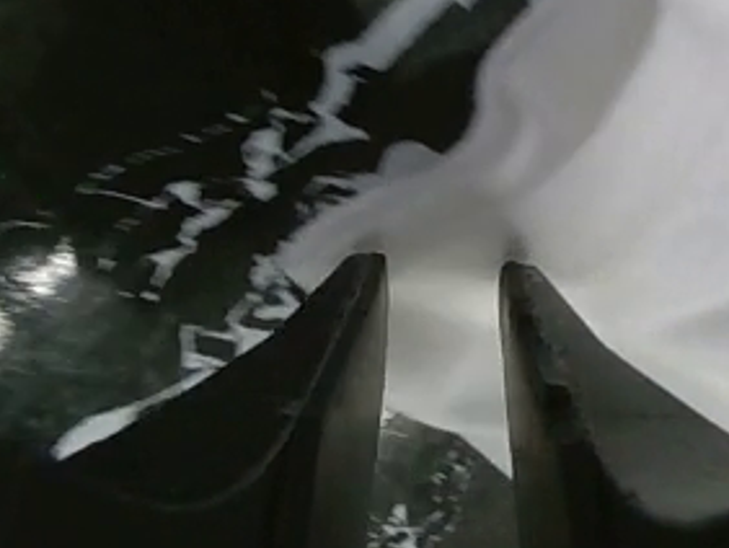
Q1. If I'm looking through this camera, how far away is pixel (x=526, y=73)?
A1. Roughly 15.3 centimeters.

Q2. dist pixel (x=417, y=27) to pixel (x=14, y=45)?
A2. Roughly 5.6 centimeters.

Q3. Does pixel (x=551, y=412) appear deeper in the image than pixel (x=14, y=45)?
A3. No.

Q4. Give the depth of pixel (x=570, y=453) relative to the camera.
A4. Roughly 8.3 centimeters.

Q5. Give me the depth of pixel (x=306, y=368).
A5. Roughly 10.4 centimeters.

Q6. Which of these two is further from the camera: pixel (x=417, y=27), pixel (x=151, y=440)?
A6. Pixel (x=417, y=27).

